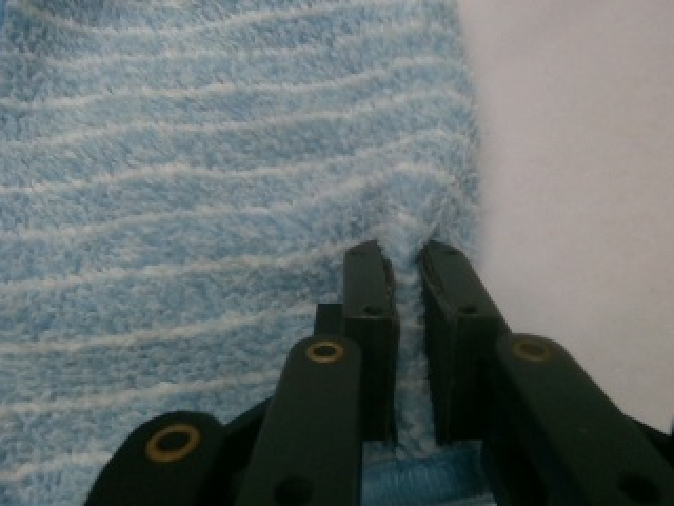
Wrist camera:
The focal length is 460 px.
Which is more close to camera, the spot at pixel (55, 45) or the blue striped towel at (180, 211)?
the blue striped towel at (180, 211)
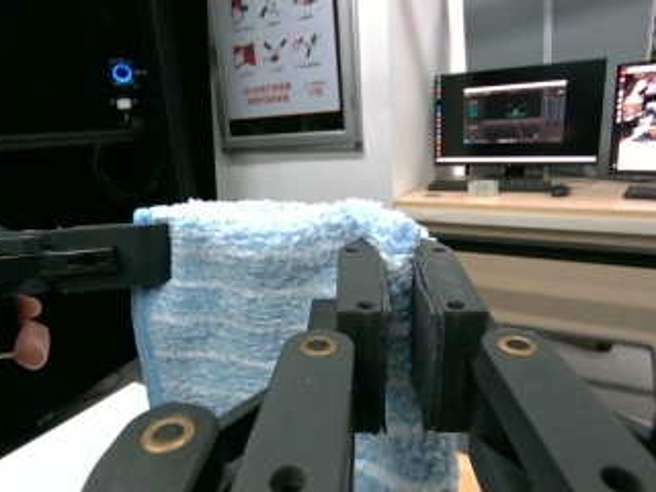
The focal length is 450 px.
Which is more close to camera, the towel at (259, 298) or the spot at pixel (652, 234)?
the towel at (259, 298)
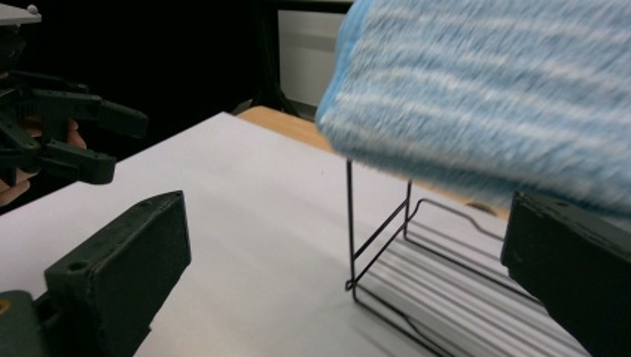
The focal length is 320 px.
Which is more close to camera, the spot at pixel (287, 278) or the folded blue striped towel at (491, 89)?
the folded blue striped towel at (491, 89)
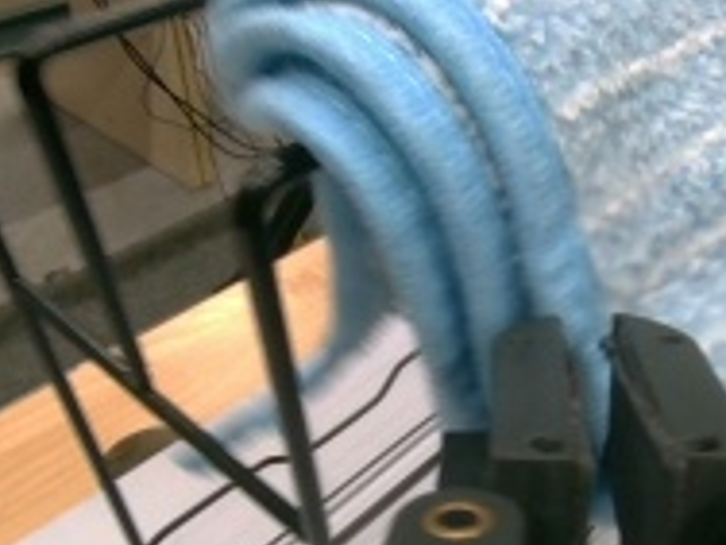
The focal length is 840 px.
Which is more close to camera, the spot at pixel (195, 199) or the folded blue towel at (685, 129)?
the folded blue towel at (685, 129)
